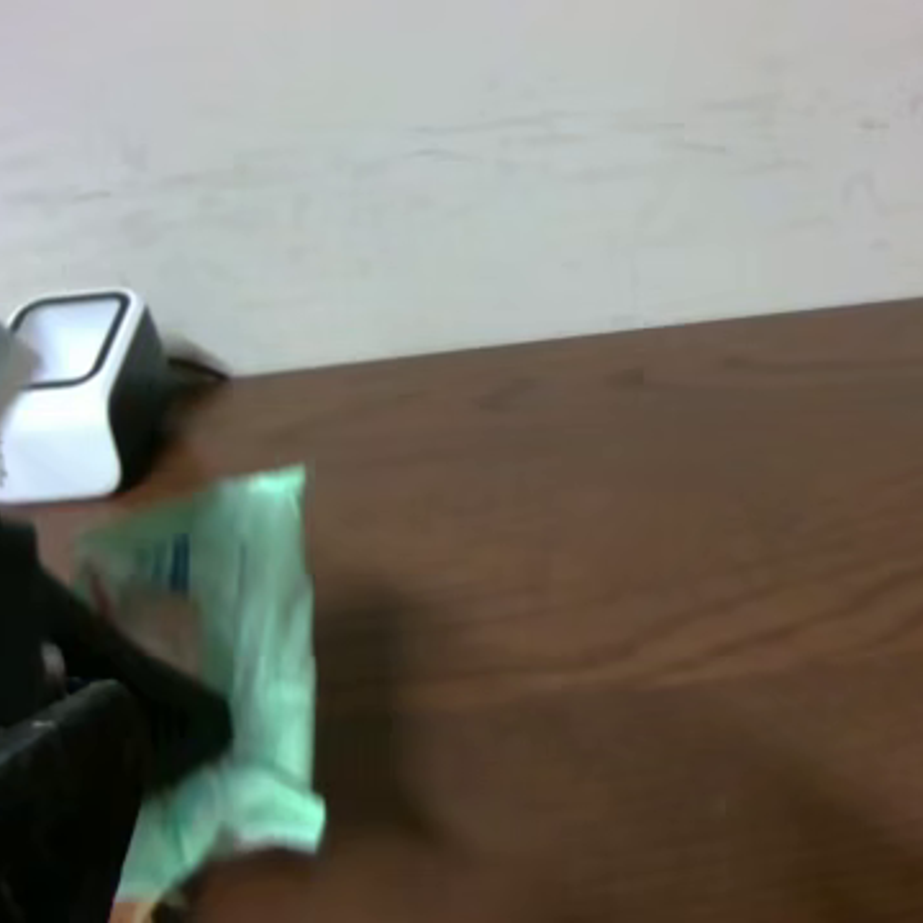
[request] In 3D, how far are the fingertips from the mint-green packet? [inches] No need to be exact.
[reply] around 7 inches
